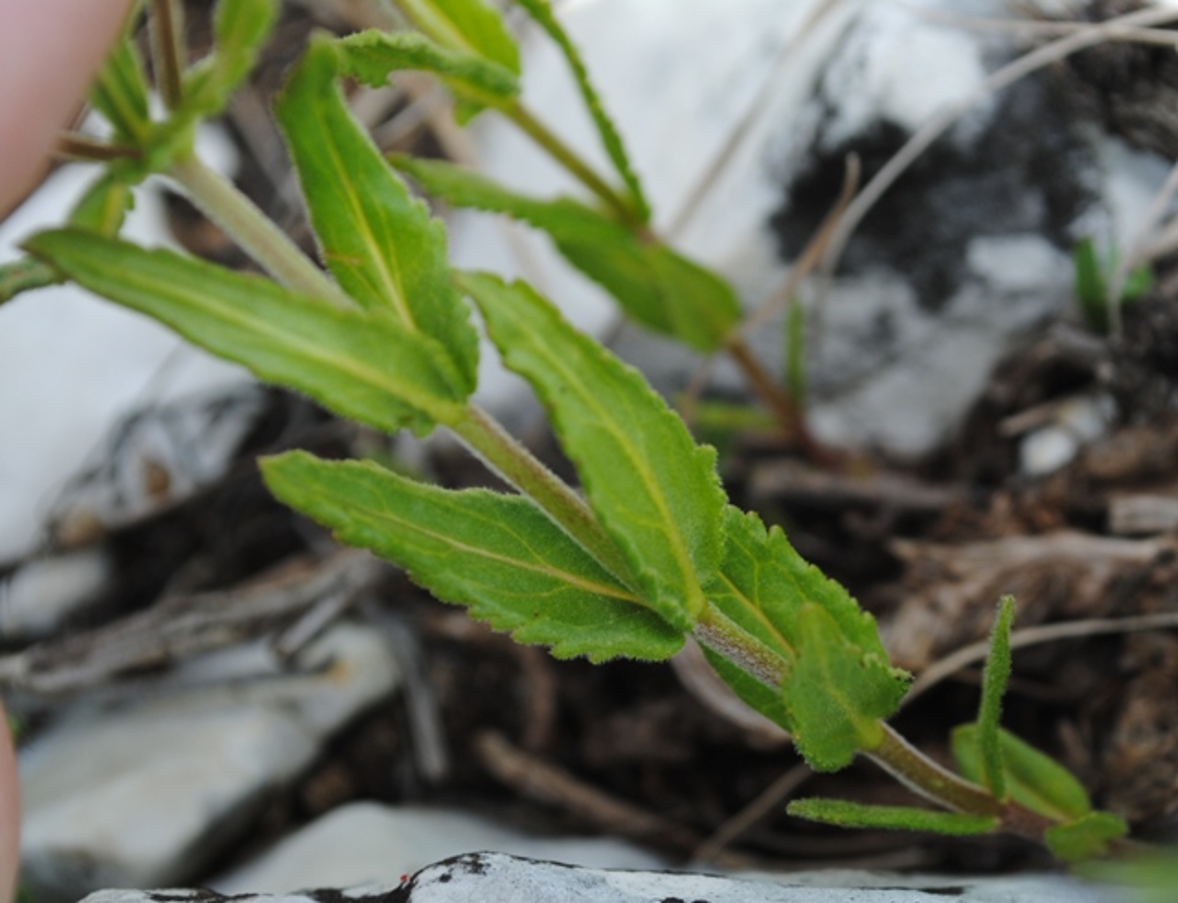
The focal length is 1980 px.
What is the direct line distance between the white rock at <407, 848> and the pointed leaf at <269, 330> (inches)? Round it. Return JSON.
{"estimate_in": 2}
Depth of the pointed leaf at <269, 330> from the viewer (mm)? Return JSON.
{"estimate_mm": 104}
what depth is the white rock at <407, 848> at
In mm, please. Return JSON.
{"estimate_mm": 147}
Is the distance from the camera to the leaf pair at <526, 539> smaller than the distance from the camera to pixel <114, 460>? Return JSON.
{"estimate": true}
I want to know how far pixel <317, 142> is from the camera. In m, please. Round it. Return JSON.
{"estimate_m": 0.11}
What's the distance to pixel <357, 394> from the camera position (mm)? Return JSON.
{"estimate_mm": 106}
